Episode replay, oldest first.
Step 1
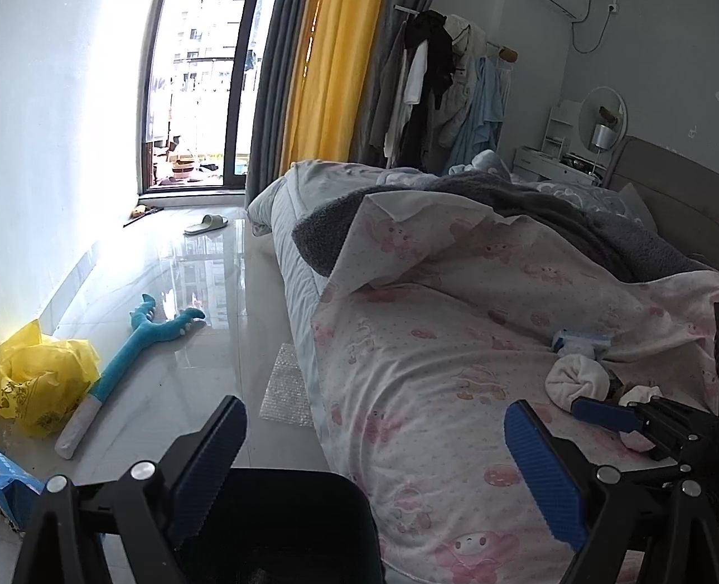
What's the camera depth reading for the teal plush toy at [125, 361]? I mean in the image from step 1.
About 77 cm.

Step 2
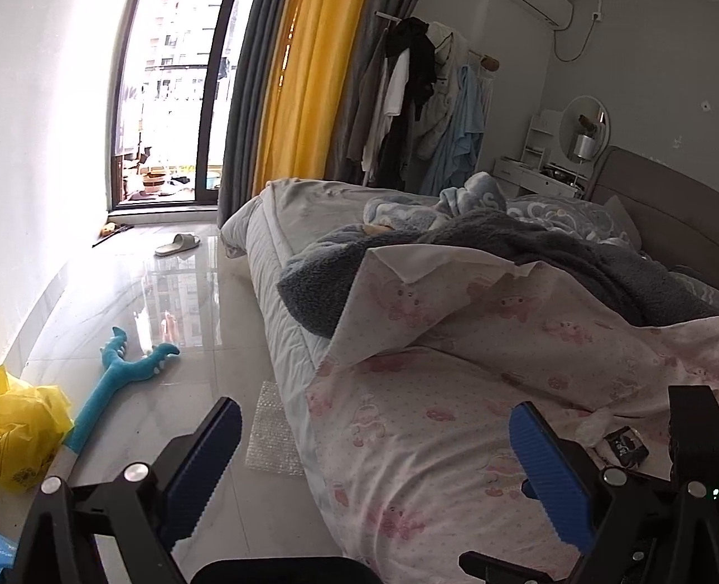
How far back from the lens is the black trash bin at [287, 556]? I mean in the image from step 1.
About 46 cm.

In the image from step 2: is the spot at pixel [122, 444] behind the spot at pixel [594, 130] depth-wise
No.

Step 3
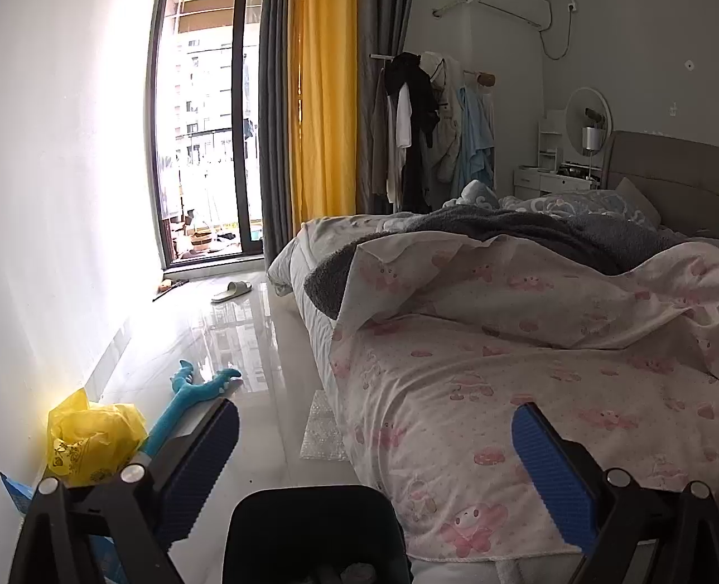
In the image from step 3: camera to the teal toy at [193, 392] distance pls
About 98 cm.

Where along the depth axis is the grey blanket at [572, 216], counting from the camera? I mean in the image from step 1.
About 53 cm.

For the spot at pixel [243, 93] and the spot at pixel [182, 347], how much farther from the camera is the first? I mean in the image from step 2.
About 51 cm.

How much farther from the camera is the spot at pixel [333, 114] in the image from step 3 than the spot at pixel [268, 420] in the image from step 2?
109 cm.

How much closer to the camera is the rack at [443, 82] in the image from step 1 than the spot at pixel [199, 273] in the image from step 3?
47 cm.

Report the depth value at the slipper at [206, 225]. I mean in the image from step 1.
About 165 cm.

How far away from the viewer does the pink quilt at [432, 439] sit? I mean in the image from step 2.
About 30 cm.

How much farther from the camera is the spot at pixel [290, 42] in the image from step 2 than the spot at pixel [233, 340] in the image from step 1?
46 cm.

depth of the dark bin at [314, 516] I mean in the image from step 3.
About 43 cm.

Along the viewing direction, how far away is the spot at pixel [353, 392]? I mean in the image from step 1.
About 39 cm.

